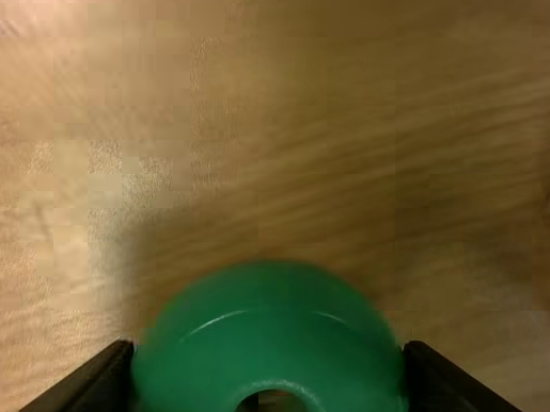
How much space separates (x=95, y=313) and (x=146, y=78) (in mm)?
57

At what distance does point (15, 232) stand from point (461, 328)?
0.372 ft

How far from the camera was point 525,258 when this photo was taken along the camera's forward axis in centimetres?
10.7

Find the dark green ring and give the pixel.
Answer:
(189, 364)

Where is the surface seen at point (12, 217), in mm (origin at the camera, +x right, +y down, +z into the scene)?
(-60, 3, 93)

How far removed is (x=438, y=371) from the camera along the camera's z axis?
71 mm

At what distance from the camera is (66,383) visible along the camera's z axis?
6.8 centimetres

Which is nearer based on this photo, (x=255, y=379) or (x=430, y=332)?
(x=255, y=379)

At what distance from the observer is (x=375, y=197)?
10.0cm

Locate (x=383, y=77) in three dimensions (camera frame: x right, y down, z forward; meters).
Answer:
(0.024, -0.028, 0.094)

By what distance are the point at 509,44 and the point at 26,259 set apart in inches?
4.77

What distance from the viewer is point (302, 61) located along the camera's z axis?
92 millimetres

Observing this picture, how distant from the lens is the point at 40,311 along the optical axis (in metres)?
0.099

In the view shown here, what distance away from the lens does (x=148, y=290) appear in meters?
0.100

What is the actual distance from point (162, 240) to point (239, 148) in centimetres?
2.8

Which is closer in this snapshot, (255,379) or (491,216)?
(255,379)

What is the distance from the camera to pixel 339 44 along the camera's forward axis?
0.092 metres
